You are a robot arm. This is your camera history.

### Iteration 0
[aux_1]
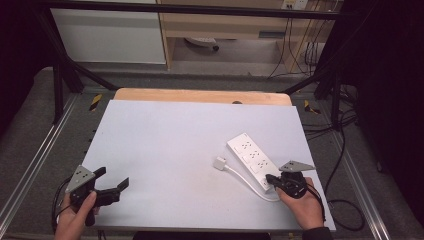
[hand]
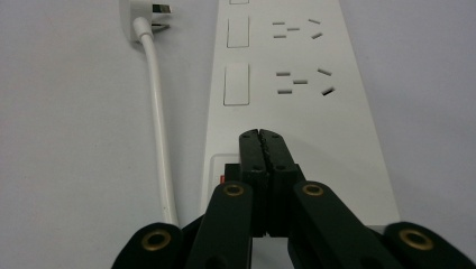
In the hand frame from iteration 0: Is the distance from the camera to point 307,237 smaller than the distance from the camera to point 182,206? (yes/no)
yes

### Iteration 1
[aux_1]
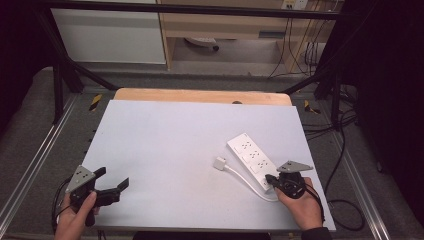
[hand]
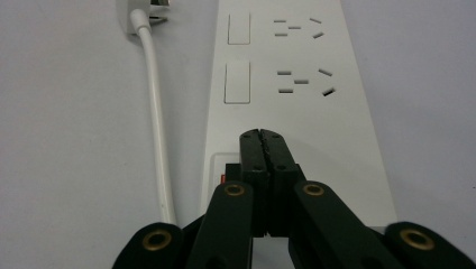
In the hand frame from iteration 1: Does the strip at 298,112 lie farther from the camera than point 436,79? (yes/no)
no
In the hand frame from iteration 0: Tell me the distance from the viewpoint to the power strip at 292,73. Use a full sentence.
Along the camera's viewing axis, the power strip at 292,73 is 139 mm out.

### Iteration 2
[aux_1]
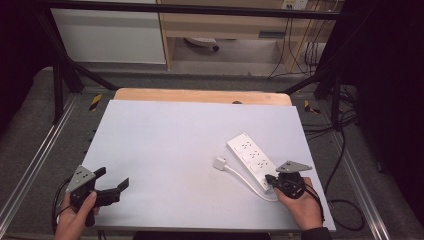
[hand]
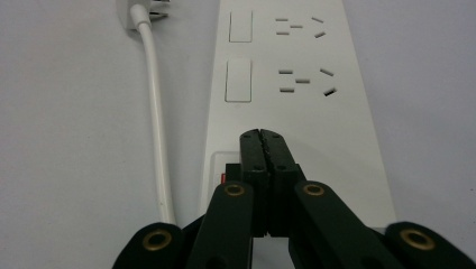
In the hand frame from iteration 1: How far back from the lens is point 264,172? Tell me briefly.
The depth of point 264,172 is 73 mm.
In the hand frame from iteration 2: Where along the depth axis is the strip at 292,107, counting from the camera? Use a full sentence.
The picture puts the strip at 292,107 at a depth of 128 mm.
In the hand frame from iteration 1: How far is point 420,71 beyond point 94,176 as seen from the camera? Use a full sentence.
The depth of point 420,71 exceeds that of point 94,176 by 30 mm.
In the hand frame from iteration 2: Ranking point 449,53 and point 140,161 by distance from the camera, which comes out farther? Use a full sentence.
Measured from the camera, the farther of point 449,53 and point 140,161 is point 449,53.
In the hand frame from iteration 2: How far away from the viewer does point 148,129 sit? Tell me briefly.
Point 148,129 is at a depth of 150 mm.
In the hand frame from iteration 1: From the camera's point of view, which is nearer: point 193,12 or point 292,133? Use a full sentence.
Looking at point 193,12 and point 292,133, what sits nearer the lens is point 292,133.
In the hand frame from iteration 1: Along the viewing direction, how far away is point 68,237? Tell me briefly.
Along the camera's viewing axis, point 68,237 is 124 mm out.
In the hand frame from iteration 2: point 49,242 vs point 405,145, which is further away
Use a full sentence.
Of the pair point 49,242 and point 405,145, the one farther out is point 405,145.
